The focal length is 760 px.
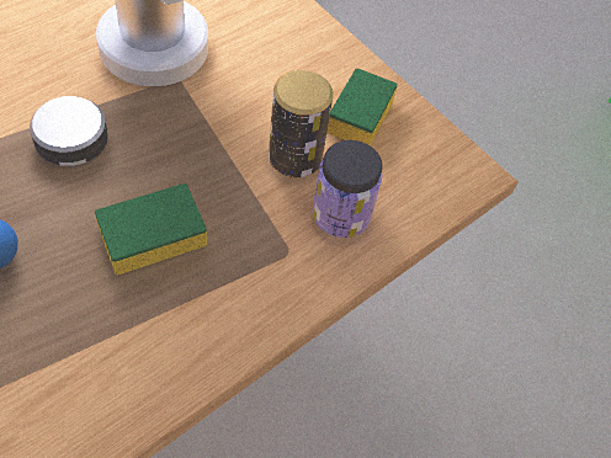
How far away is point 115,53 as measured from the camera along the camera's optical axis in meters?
0.948

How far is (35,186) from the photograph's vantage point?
0.872 meters

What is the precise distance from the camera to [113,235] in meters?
0.806

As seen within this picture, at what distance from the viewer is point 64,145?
0.864 meters

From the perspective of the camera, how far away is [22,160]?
0.890m

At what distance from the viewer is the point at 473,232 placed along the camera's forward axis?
6.445ft

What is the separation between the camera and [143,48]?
95.0 centimetres

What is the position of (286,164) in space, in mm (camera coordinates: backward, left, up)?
(-888, 22, 76)

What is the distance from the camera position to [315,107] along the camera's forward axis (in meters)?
0.813

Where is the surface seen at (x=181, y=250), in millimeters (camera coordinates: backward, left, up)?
(-833, 135, -23)

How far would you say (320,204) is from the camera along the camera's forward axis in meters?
0.837

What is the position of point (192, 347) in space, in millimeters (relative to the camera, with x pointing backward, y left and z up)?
(-783, 116, -122)
